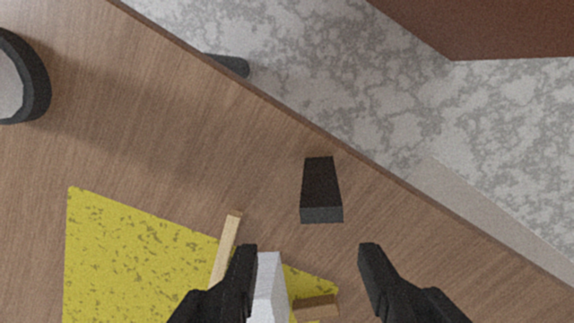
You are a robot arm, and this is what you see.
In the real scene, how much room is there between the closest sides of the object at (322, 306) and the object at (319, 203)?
16.2 centimeters

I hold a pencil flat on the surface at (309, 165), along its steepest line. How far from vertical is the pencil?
0°

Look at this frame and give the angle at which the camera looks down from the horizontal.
69°

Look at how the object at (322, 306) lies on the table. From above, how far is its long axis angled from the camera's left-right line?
19°

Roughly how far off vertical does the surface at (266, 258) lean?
0°

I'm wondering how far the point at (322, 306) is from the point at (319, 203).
19.3 centimeters

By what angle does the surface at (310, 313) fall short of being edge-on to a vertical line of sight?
90°

